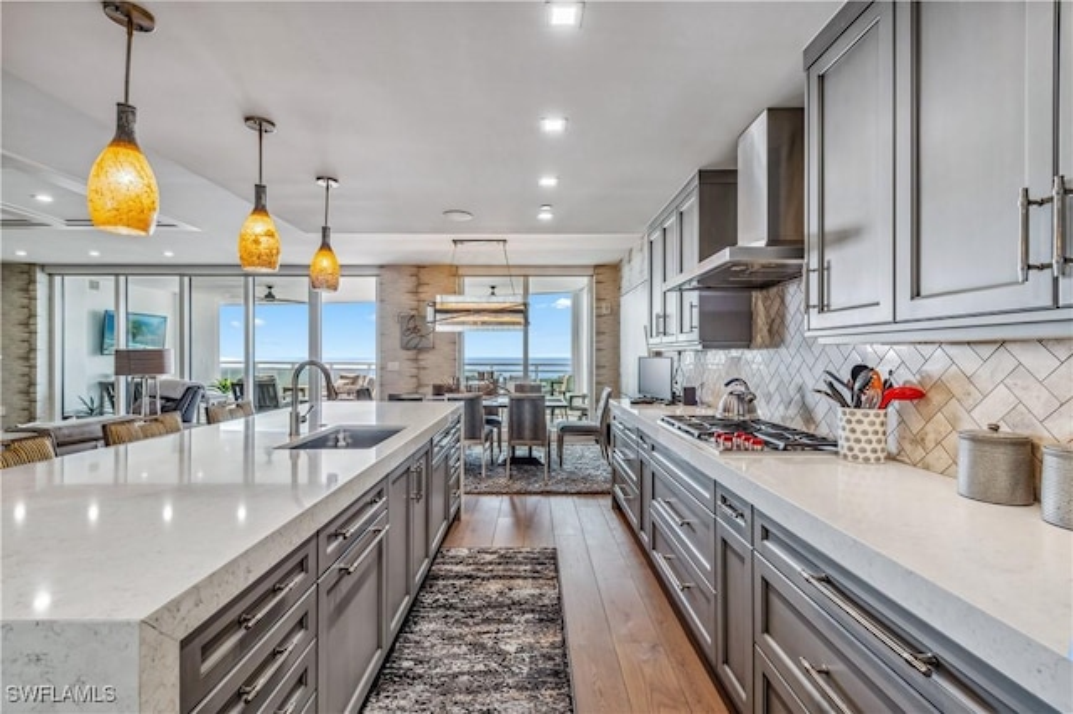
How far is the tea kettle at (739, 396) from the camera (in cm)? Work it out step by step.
Edges: (737, 377), (737, 419)
Real size ≈ 24.6 cm
Size in the image = 419 - 377 = 42 px
Focal length ≈ 510 px
Distance = focal length * real size / size in the image = 510 * 24.6 / 42 = 298.7 cm
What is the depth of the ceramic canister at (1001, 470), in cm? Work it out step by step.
Edges: (997, 425), (997, 504)
Real size ≈ 20.0 cm
Size in the image = 504 - 425 = 79 px
Distance = focal length * real size / size in the image = 510 * 20.0 / 79 = 129.1 cm
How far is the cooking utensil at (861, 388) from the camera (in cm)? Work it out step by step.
Edges: (861, 363), (857, 408)
Real size ≈ 16.1 cm
Size in the image = sqrt((861 - 857)^2 + (408 - 363)^2) = 45 px
Distance = focal length * real size / size in the image = 510 * 16.1 / 45 = 182.5 cm
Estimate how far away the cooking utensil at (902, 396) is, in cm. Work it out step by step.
Edges: (879, 405), (925, 393)
Real size ≈ 15.8 cm
Size in the image = sqrt((925 - 879)^2 + (405 - 393)^2) = 48 px
Distance = focal length * real size / size in the image = 510 * 15.8 / 48 = 167.9 cm
